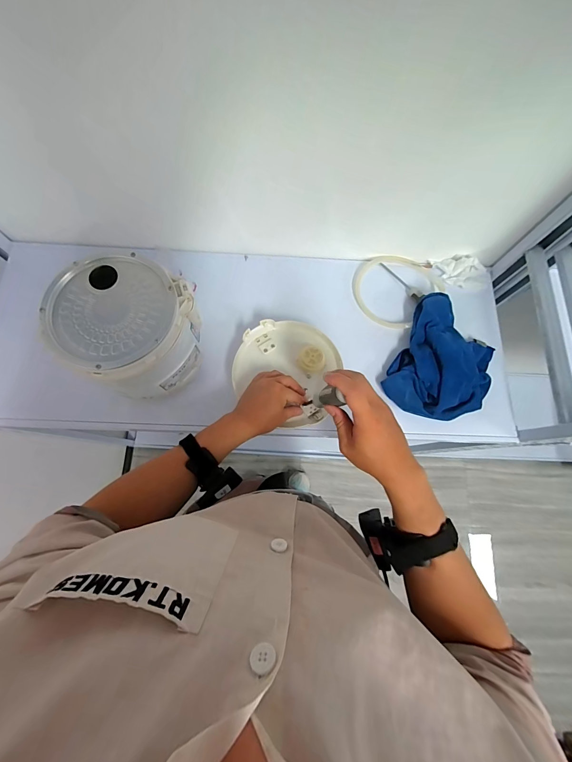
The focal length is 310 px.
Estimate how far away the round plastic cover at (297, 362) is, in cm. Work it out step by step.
Opposite edges: (231, 367), (343, 367)
Physical size ≈ 21.3 cm
Size in pixels = 343 - 231 = 112 px
Depth = focal length · physical size / size in pixels = 310 · 21.3 / 112 = 59.0 cm
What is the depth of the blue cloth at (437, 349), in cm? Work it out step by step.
Opposite edges: (448, 296), (397, 407)
Physical size ≈ 24.3 cm
Size in pixels = √((448 - 397)² + (407 - 296)²) = 122 px
Depth = focal length · physical size / size in pixels = 310 · 24.3 / 122 = 61.7 cm
